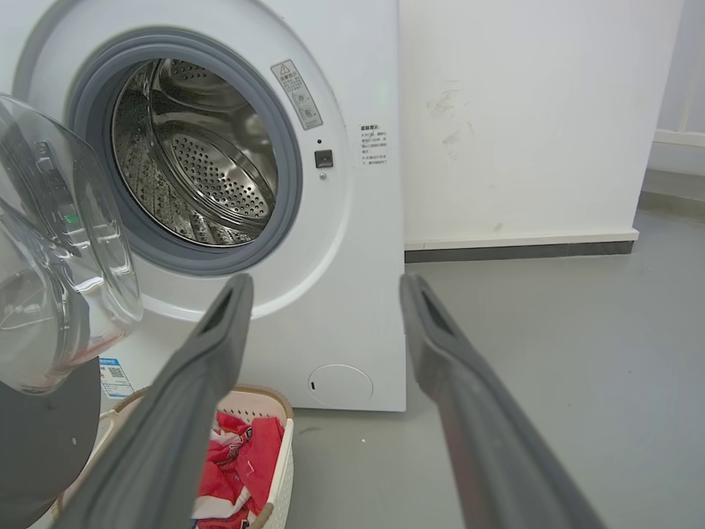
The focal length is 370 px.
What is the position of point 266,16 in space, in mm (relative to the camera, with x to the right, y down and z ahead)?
(-94, -270, 395)

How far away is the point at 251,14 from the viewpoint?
0.397 meters

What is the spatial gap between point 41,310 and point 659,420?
0.876 metres

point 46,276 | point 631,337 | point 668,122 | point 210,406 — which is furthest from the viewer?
point 668,122

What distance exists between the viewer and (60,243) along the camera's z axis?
0.289 meters

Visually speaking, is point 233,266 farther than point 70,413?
Yes

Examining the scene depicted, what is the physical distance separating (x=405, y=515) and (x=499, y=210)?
821 millimetres

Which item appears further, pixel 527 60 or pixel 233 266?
pixel 527 60

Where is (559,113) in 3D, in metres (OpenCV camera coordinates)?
(0.508, -0.373, 0.959)

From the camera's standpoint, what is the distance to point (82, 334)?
0.955 feet

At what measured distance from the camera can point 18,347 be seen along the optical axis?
24.3 centimetres

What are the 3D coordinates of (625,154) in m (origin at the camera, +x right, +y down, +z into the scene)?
(0.694, -0.280, 0.996)

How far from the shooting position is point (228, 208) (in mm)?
916

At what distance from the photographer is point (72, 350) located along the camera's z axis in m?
0.283

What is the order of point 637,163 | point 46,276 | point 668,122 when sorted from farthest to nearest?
point 668,122, point 637,163, point 46,276

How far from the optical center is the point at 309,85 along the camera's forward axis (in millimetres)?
433

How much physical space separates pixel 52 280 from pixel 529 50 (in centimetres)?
103.6

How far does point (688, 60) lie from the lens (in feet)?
4.123

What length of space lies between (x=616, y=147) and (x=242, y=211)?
0.960m

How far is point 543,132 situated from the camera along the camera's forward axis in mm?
982

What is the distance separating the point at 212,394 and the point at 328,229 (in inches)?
17.65

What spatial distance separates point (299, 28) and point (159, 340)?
534mm

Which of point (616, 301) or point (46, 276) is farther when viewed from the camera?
point (616, 301)
